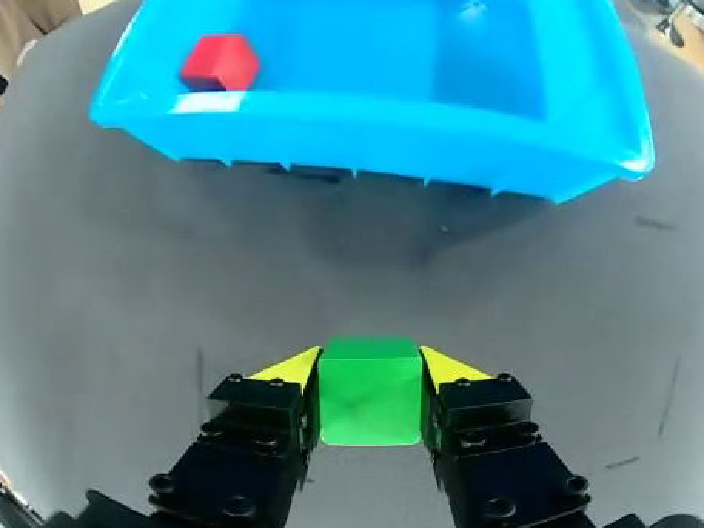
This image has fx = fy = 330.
Operator: Estimate the camera's range to the box at pixel (368,156).
A) 12.7 cm B) 5.9 cm
Robot: A
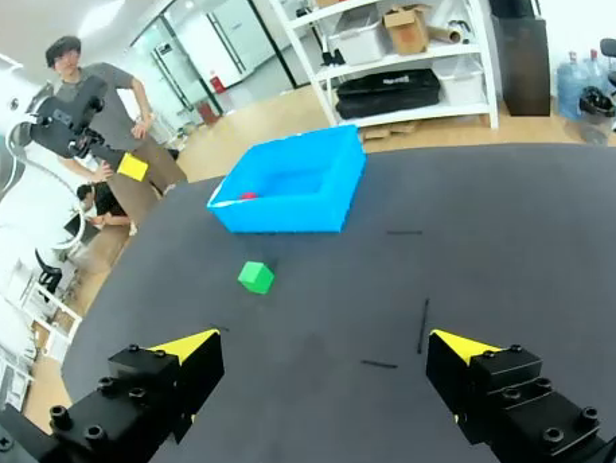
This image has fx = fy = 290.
Operator: Estimate the camera's range to the box at pixel (284,218).
A) 40.1 cm B) 68.9 cm
Robot: A
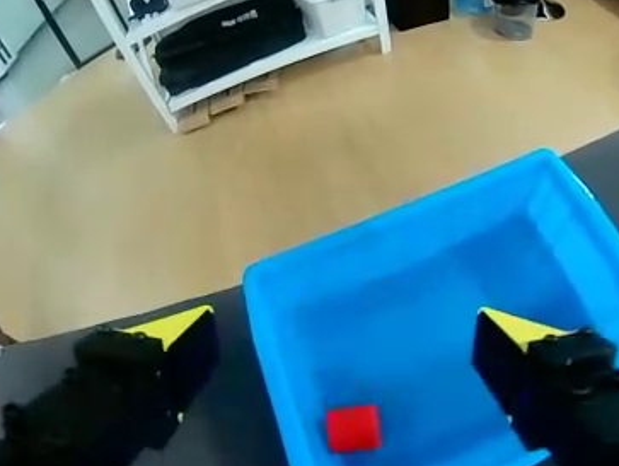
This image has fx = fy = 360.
Operator: Estimate the camera's range to the surface at (336,137).
A) 34.1 cm B) 54.1 cm C) 135.9 cm D) 85.7 cm
Robot: C
